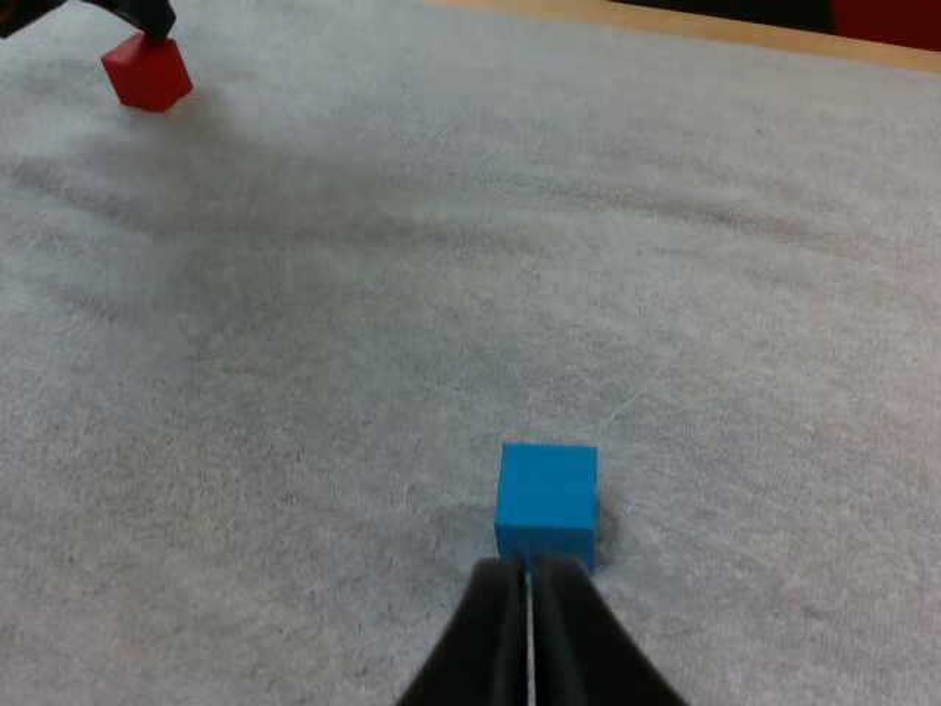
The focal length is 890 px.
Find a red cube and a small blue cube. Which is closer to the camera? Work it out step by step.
Red cube: pixel (144, 66), depth ≈ 62.5 cm
Small blue cube: pixel (547, 499), depth ≈ 36.1 cm
Compare the depths: 36.1 < 62.5
Closer to the camera: small blue cube
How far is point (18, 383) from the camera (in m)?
0.47
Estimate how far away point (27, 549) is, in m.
0.40
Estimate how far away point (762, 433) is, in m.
0.41
